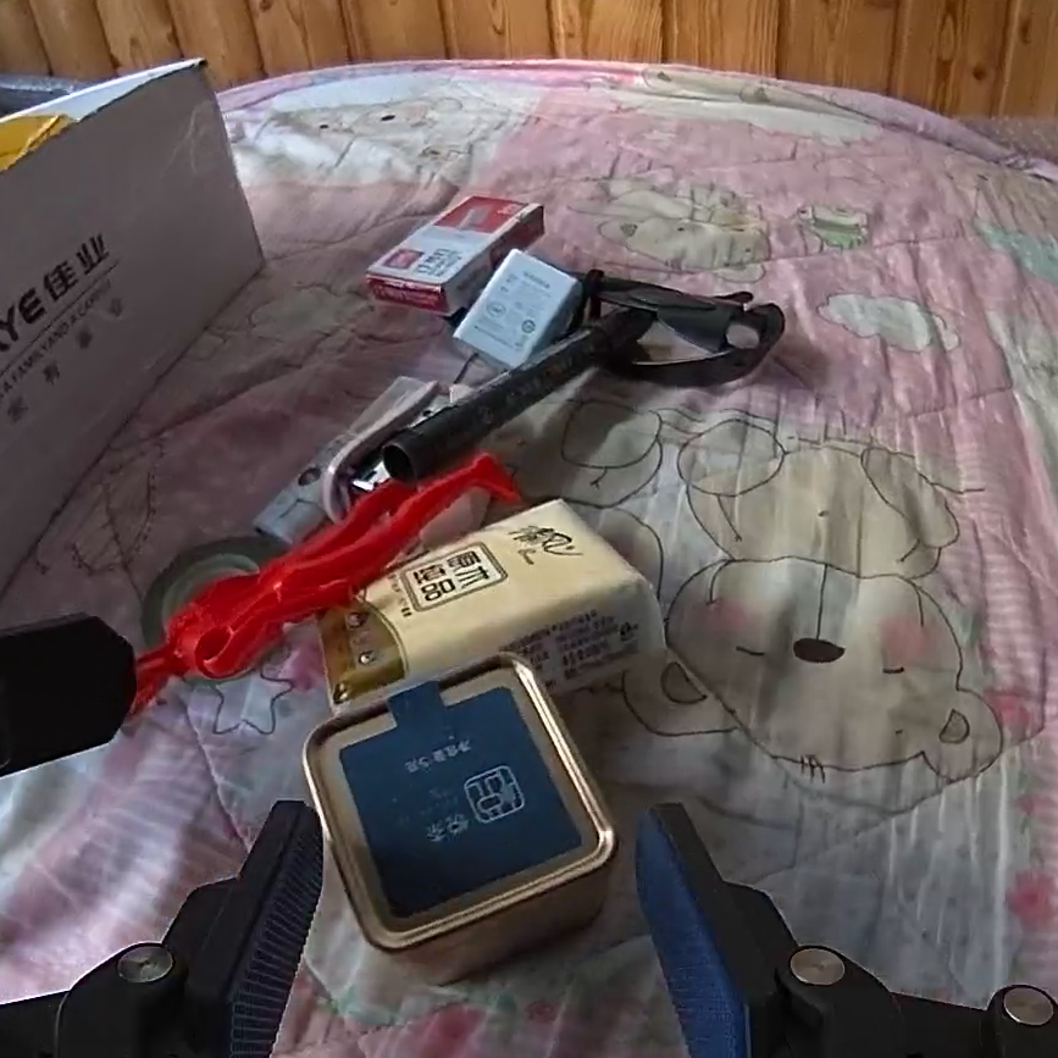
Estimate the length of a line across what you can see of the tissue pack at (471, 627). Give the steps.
Actual size ≈ 7.3 cm
Edge pixels: (329, 681), (634, 567)
Size in pixels = √((634 - 329)² + (681 - 567)²) = 326 px
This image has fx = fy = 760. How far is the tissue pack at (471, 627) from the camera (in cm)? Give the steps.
Distance = focal length × actual size / size in pixels = 760 × 7.3 / 326 = 17.0 cm
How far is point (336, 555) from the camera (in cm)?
18.8
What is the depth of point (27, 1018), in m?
0.069
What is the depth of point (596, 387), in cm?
26.2
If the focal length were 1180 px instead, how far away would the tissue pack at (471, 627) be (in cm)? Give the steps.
Distance = focal length × actual size / size in pixels = 1180 × 7.3 / 326 = 26.4 cm
